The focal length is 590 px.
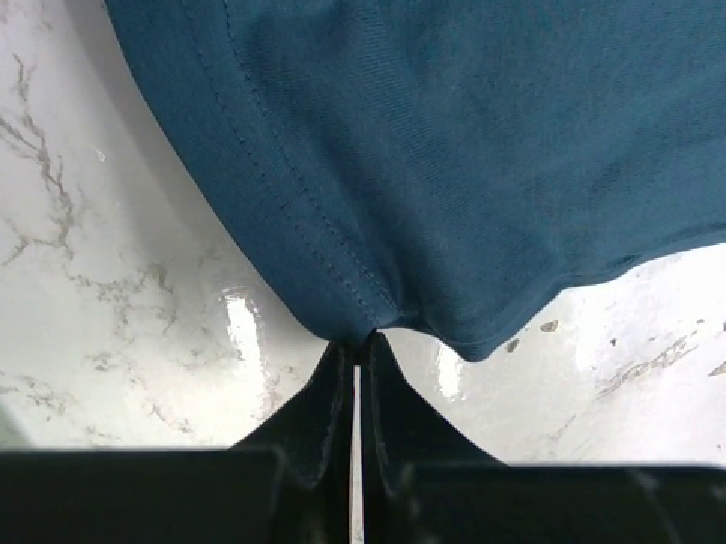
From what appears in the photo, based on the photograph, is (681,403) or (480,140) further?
(681,403)

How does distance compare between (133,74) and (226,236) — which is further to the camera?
(226,236)

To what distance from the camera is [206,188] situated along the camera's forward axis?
117mm

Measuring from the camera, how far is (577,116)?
0.127 metres

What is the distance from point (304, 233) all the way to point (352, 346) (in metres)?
0.027

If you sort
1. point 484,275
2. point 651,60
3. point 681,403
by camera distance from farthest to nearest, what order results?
point 681,403 > point 484,275 > point 651,60

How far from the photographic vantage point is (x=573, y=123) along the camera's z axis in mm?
128

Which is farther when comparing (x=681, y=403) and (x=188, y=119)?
(x=681, y=403)

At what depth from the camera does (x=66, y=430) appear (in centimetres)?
15.7

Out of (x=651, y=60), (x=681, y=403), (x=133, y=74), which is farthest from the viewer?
(x=681, y=403)

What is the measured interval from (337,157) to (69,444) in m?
0.111

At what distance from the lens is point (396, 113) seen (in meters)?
0.117

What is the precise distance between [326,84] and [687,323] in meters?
0.146

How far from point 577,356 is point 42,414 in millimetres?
156

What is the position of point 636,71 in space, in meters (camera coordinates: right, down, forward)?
(0.058, -0.042, 0.123)

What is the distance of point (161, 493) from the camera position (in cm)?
3.3

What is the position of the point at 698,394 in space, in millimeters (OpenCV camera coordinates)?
(126, 46, 219)

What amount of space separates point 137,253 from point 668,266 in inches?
5.62

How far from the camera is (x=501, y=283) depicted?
15.0 cm

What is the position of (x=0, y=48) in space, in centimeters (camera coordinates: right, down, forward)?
(-6.0, -3.7, 9.7)

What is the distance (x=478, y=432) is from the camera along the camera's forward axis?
20.2 cm

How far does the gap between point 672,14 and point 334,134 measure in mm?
73

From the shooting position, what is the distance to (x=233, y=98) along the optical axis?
4.25 inches
